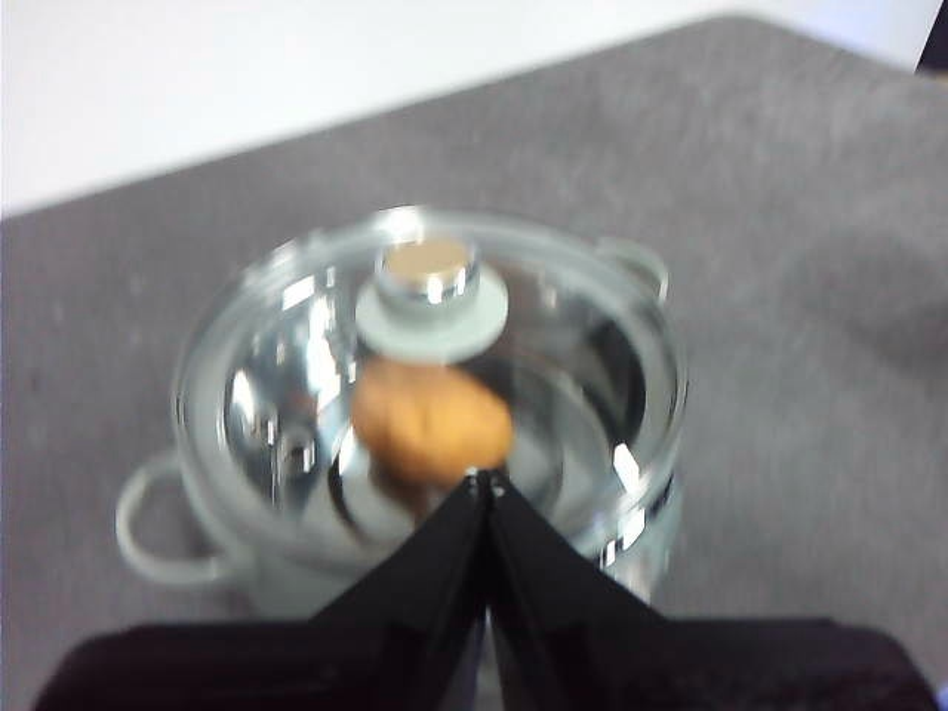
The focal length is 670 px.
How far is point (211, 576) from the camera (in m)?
0.272
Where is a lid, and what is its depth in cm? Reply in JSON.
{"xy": [412, 336], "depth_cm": 29.3}
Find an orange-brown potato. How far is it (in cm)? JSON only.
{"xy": [425, 421], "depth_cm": 34.4}
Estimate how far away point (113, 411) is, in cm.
49.5
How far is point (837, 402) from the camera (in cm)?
47.6
